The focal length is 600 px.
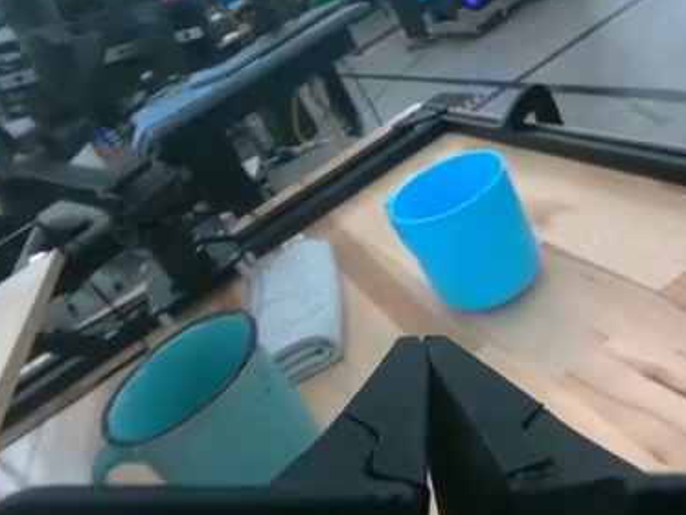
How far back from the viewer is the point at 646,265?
38.6 centimetres

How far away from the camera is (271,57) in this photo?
107.5 cm

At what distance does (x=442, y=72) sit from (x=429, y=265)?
404.8 centimetres

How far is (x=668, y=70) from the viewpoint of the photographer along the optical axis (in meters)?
2.57

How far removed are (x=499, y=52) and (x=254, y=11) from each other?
2.83 metres

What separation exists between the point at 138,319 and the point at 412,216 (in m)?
0.41

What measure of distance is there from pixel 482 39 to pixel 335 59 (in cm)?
364.4

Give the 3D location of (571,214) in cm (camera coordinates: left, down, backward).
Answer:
(-18.4, -3.5, -47.6)

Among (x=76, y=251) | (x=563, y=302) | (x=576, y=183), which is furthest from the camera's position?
(x=76, y=251)

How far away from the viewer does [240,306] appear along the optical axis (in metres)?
0.64

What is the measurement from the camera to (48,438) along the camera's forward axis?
0.62 m

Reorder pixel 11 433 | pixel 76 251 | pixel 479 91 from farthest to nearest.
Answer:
pixel 479 91 > pixel 76 251 > pixel 11 433

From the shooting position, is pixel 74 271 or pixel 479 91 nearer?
pixel 74 271

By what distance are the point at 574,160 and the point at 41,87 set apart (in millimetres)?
460

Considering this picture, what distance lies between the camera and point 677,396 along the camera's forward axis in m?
0.30

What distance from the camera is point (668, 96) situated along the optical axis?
2.39 meters

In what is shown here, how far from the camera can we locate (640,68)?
2.72m

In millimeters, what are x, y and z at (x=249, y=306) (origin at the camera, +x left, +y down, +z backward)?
(92, 48, -592)

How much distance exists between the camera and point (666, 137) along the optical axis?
2160mm

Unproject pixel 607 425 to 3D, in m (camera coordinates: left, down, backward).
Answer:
(-0.138, 0.088, -0.306)

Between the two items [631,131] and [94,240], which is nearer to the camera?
[94,240]

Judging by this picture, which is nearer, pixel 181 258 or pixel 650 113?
pixel 181 258

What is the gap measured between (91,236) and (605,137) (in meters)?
0.79
